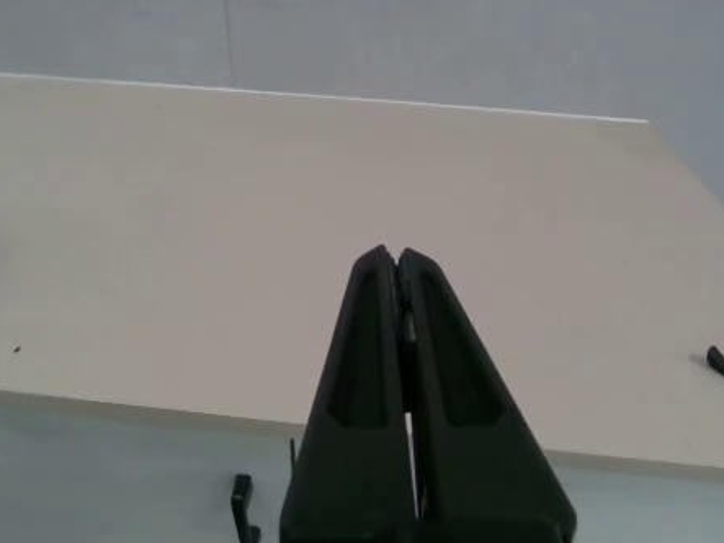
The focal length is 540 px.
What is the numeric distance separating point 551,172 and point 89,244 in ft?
1.642

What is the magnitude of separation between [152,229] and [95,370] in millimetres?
169

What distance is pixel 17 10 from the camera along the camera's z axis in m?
0.787

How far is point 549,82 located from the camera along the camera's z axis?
0.783 meters

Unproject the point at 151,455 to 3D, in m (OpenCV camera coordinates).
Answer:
(-0.158, 0.138, 0.393)

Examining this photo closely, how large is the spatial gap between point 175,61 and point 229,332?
0.583 meters

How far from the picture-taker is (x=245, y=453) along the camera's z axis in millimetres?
378

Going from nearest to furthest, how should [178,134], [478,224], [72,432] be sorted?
[72,432]
[478,224]
[178,134]

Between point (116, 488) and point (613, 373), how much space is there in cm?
40.6

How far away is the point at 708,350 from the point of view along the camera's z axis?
417mm

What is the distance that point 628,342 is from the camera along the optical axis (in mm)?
422

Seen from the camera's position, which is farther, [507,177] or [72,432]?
[507,177]

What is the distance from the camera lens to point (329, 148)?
2.110 feet

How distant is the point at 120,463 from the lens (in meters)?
0.407

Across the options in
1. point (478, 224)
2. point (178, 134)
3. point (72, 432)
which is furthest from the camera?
point (178, 134)

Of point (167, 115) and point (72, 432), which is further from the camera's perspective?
point (167, 115)

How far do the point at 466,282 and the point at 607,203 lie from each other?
0.748 feet

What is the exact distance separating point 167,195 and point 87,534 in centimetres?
34.4

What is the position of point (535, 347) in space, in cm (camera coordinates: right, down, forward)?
(13.3, 5.9, 41.1)

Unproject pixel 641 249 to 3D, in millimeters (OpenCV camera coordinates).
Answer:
(272, -21, 522)

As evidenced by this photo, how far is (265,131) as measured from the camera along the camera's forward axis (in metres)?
0.668

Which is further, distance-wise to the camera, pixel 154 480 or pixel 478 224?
pixel 478 224

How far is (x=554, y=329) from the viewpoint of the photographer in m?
0.427
